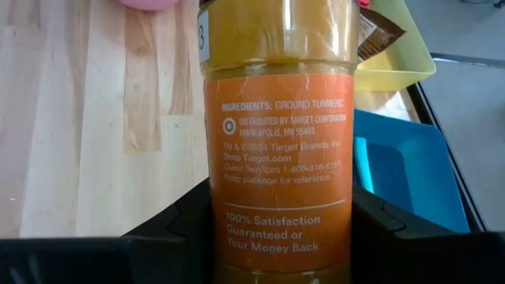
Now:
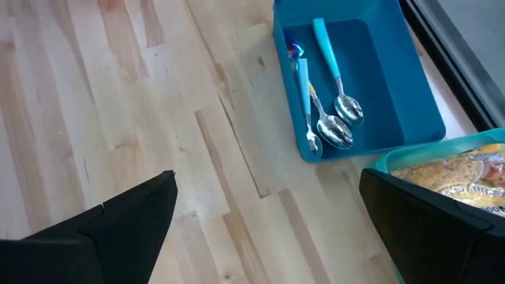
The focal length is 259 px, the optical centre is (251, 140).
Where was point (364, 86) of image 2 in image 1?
hidden
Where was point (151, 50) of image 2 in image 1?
[173, 118]
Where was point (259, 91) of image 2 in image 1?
hidden
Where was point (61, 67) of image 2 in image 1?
[52, 107]
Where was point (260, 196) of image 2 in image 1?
out of view
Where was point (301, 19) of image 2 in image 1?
hidden
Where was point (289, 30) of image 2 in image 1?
hidden
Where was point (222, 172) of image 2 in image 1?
out of view
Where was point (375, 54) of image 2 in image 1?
[408, 191]
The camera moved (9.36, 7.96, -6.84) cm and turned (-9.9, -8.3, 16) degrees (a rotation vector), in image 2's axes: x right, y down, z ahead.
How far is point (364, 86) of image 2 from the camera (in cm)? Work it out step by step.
Match in image 1: hidden, so can't triangulate
Depth ≈ 41.1 cm
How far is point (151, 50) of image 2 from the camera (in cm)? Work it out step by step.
Match in image 1: (173, 118)
Lens distortion: small
Corrected for the turn = (173, 118) rotated by (9.9, 8.3, -16) degrees = (202, 91)
Parallax in x = 202 - 151 = 51 px
Pixels from centre = 202 - 251 = -49 px
Depth = (focal length × move right - pixels from centre × move ahead) / parallax = (259 × 9.36 - (-49) × (-6.84)) / 51 = (2424.24 - 335.16) / 51 = 2089.08 / 51 = 41.0 cm
